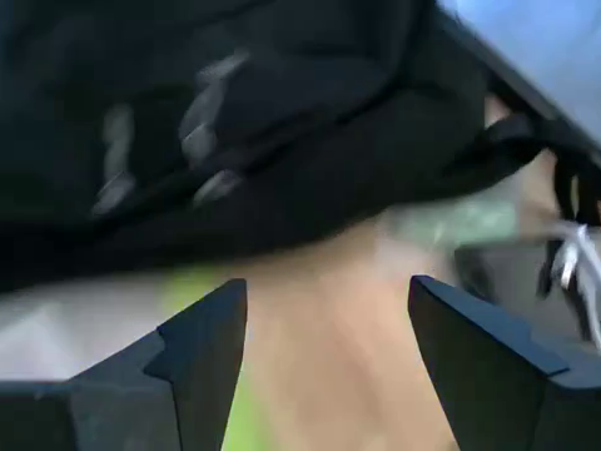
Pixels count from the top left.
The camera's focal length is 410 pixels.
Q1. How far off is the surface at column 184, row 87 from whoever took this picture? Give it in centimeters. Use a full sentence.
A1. Along the camera's viewing axis, the surface at column 184, row 87 is 25.3 cm out.

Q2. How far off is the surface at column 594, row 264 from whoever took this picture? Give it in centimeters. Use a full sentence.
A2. Along the camera's viewing axis, the surface at column 594, row 264 is 24.7 cm out.

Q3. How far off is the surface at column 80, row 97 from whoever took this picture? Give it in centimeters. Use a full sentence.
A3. Along the camera's viewing axis, the surface at column 80, row 97 is 24.0 cm out.

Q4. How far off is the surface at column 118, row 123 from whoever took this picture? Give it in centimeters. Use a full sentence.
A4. Along the camera's viewing axis, the surface at column 118, row 123 is 23.6 cm out.

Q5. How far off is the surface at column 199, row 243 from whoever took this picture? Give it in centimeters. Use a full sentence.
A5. Along the camera's viewing axis, the surface at column 199, row 243 is 22.0 cm out.

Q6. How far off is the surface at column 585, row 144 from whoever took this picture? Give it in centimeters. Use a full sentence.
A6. Along the camera's viewing axis, the surface at column 585, row 144 is 25.7 cm out.

